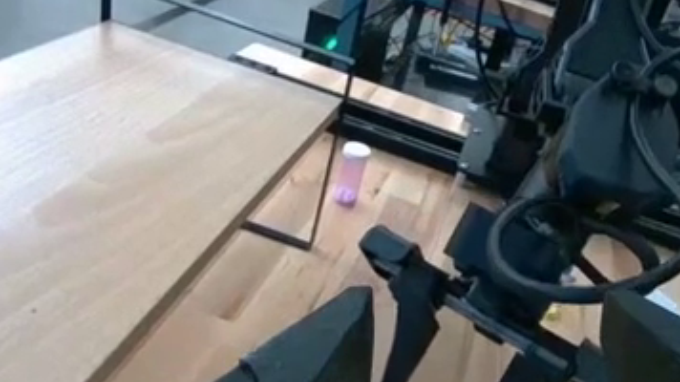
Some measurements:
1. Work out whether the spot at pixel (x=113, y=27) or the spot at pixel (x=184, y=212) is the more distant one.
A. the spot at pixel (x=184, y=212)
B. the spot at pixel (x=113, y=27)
B
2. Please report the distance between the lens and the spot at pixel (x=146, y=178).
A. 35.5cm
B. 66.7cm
A
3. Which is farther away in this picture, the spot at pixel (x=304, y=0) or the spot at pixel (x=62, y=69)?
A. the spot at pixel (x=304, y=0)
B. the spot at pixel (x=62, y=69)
A
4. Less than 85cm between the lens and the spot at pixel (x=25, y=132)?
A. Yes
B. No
A
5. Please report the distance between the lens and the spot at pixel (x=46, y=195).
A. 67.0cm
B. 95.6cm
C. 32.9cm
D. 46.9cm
C
